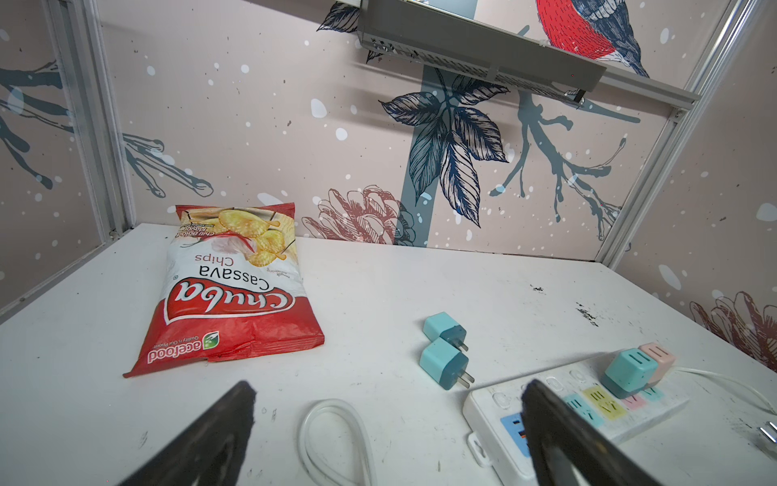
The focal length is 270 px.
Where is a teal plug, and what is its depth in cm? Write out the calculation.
Position in the image: (443, 361)
Endpoints: (435, 380), (461, 352)
Size in the image = √((461 − 435)² + (380 − 352)²) = 38 px
Physical size ≈ 4.4 cm
Distance = focal length × physical size / size in the image = 270 × 4.4 / 38 = 31.3 cm
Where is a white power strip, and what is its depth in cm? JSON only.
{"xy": [619, 417], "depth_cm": 29.4}
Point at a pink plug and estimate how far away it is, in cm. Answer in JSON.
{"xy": [665, 358], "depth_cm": 32.0}
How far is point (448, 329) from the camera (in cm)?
36.9
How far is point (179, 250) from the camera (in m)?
0.336
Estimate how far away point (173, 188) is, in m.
0.531
